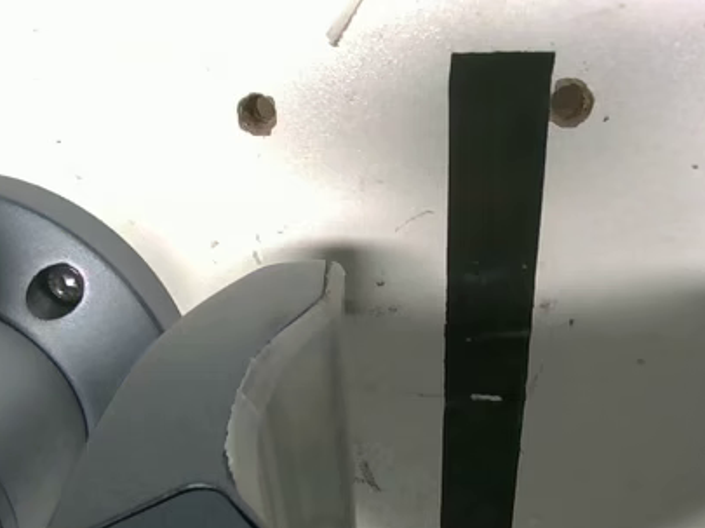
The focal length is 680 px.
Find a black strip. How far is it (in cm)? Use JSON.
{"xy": [500, 88], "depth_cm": 13.5}
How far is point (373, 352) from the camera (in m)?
0.170
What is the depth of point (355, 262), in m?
0.158
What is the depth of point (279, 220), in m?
0.156
